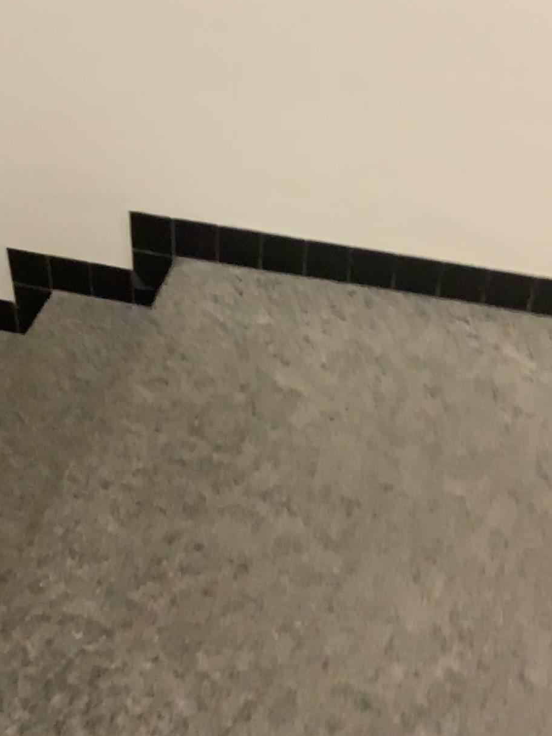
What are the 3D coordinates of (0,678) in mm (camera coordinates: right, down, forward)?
(-398, 448, 1428)

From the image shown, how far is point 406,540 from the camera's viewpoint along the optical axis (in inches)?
63.4

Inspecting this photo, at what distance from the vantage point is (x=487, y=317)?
2054 mm

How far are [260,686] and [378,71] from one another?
111 cm

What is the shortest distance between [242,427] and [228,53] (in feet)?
2.32

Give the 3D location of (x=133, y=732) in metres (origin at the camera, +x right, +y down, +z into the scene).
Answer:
(-0.20, 0.50, 1.35)

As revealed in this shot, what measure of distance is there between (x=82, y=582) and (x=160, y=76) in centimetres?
98

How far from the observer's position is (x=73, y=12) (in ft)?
6.06

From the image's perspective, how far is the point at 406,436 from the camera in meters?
1.79

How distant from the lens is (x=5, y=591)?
1612 millimetres

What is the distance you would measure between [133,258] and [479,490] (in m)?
0.97

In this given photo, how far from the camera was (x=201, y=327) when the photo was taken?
202 centimetres

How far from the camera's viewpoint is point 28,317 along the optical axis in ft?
7.68

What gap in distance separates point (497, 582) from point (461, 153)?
0.82 m

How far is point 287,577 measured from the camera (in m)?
1.55

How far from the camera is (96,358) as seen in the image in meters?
2.16

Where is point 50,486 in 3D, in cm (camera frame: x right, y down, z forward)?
(-42, 22, 183)

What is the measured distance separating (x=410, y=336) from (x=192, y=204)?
0.55 metres
